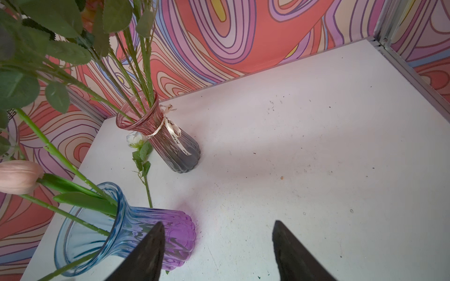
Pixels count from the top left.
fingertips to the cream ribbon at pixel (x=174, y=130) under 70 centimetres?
Yep
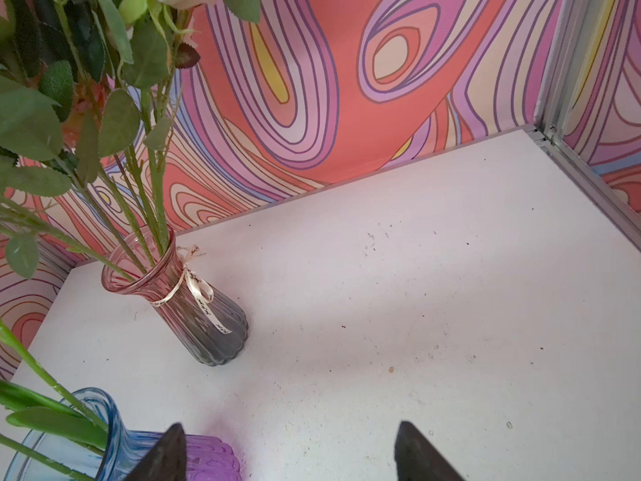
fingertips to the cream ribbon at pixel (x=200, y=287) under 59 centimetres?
Yep
